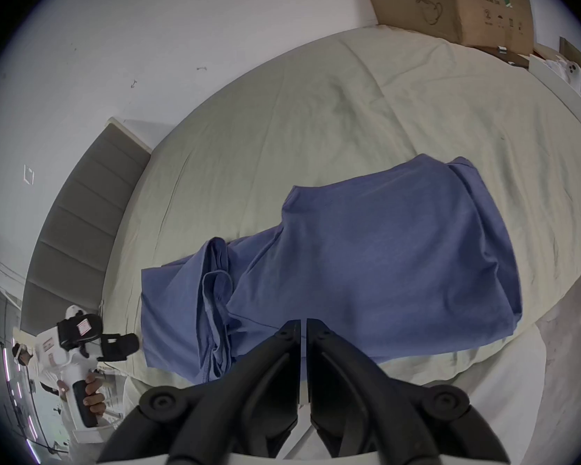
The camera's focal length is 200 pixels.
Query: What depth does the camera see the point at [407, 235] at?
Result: ~5.6 inches.
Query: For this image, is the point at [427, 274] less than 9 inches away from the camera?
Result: Yes.
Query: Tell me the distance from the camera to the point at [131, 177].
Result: ~31.8 inches.
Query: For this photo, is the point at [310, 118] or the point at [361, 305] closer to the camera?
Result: The point at [361, 305].
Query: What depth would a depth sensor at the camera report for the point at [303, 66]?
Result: ~18.3 inches.
